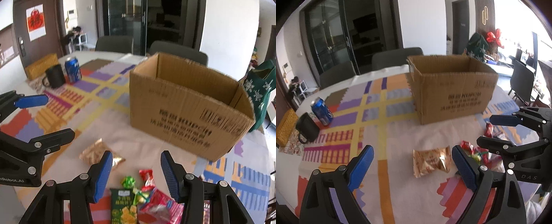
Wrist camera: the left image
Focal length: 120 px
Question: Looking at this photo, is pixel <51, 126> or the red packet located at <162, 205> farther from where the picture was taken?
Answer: pixel <51, 126>

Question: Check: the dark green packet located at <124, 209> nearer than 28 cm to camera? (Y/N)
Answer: Y

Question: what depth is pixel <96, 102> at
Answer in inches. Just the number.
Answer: 14.8

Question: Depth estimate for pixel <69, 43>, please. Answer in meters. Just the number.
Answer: 1.705

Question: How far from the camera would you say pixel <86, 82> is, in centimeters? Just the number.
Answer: 47.9

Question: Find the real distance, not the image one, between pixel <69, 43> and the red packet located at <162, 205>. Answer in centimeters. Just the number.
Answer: 247.4

